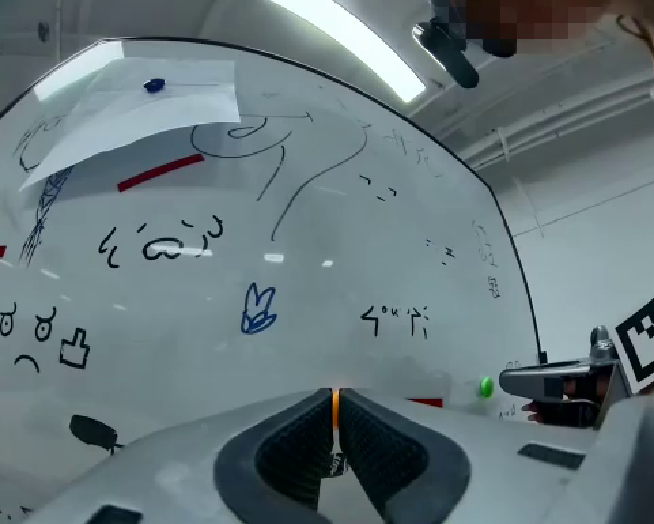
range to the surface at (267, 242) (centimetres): 16.4
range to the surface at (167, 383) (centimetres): 9.5
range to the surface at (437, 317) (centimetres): 21.6
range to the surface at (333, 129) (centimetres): 28.3
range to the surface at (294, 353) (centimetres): 13.7
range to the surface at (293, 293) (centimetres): 15.6
